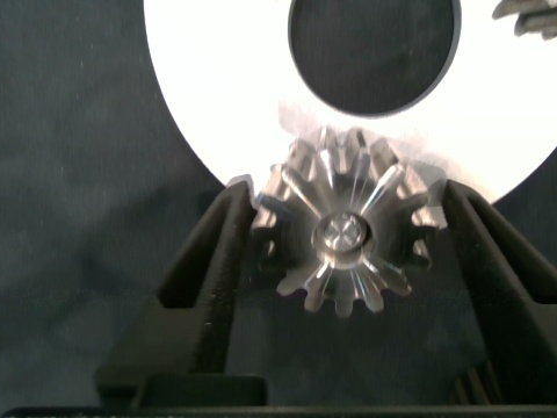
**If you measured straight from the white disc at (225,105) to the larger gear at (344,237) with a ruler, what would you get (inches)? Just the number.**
2.3

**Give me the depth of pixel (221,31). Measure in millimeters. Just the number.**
115

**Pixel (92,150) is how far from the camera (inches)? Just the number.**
5.7

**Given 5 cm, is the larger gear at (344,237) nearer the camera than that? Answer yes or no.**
no

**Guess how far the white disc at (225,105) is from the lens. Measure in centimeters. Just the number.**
12.4

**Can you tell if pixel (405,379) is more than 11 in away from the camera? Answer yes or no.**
no

